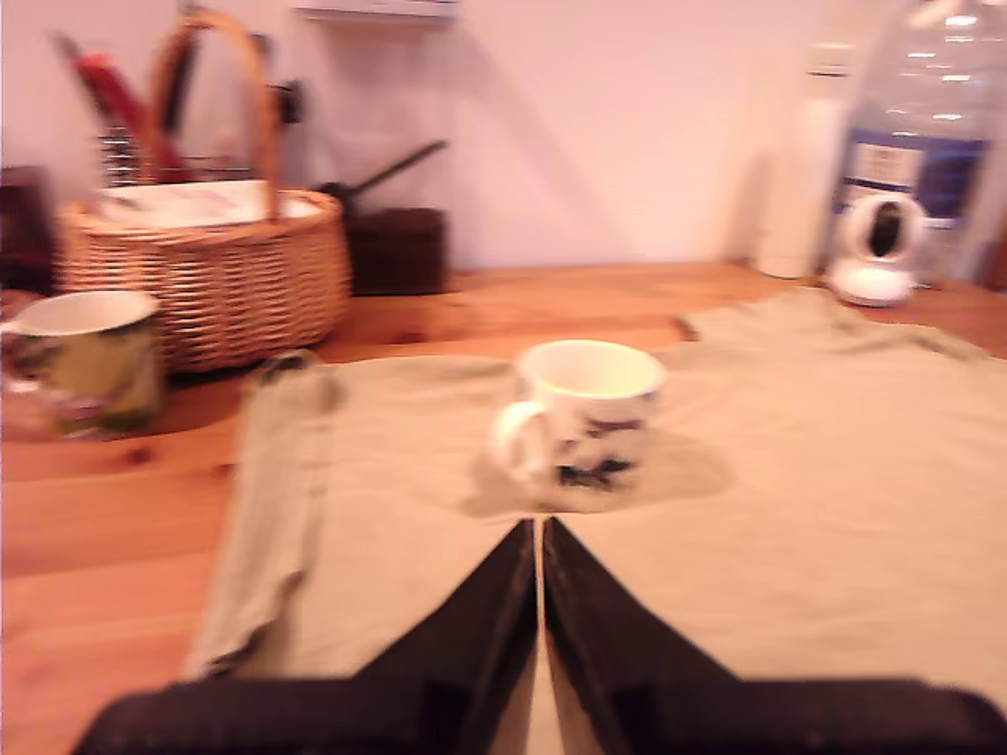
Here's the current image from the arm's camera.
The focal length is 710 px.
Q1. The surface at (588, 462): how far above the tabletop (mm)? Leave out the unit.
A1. 26

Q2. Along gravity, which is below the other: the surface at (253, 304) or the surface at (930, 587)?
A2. surface at (930, 587)

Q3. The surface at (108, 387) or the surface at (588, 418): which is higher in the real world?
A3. surface at (588, 418)

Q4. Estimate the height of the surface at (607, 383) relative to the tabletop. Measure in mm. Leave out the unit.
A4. 45

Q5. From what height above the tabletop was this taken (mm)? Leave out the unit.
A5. 243

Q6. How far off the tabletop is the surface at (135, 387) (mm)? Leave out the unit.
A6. 22

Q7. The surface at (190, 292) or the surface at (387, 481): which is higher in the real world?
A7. surface at (190, 292)

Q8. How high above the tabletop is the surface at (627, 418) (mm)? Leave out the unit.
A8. 54

